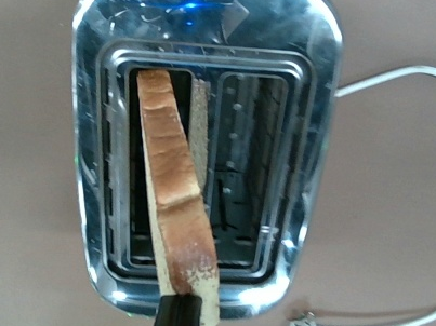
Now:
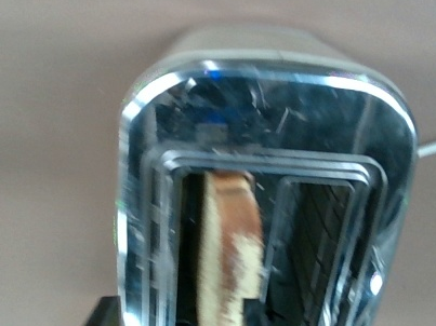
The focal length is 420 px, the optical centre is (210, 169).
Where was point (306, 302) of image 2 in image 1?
[254, 207]
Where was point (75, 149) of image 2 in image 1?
[37, 84]
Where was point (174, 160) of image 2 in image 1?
[122, 56]
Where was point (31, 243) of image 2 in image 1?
out of view
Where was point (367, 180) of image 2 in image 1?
[297, 74]
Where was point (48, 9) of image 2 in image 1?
out of view
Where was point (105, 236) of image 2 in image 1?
[70, 172]
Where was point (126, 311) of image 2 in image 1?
[84, 211]
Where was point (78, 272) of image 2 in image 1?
[45, 209]
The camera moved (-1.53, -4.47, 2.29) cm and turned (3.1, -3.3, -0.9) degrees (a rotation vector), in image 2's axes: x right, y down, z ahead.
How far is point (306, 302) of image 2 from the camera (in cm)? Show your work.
Same point in image 1: (254, 207)
Lens distortion: small
Corrected for the turn = (254, 207) rotated by (-3.1, 3.3, 0.9) degrees = (278, 231)
Shift in y = 231 - 302 = -71 px
Pixels from centre = 231 - 169 = 62 px
Depth = (focal length * move down - pixels from centre * move ahead) / shift = (420 * (-4.47) - 62 * 2.29) / (-71) = (-1877.4 - 141.98) / (-71) = -2019.38 / (-71) = 28.4 cm
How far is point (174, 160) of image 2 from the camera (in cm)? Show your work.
Same point in image 1: (122, 56)
Lens distortion: small
Corrected for the turn = (122, 56) rotated by (-3.1, 3.3, 0.9) degrees = (150, 80)
Shift in y = 80 - 160 = -80 px
Pixels from centre = 80 - 169 = -89 px
Depth = (focal length * move down - pixels from centre * move ahead) / shift = (420 * (-4.47) - (-89) * 2.29) / (-80) = (-1877.4 - (-203.81)) / (-80) = -1673.59 / (-80) = 20.9 cm
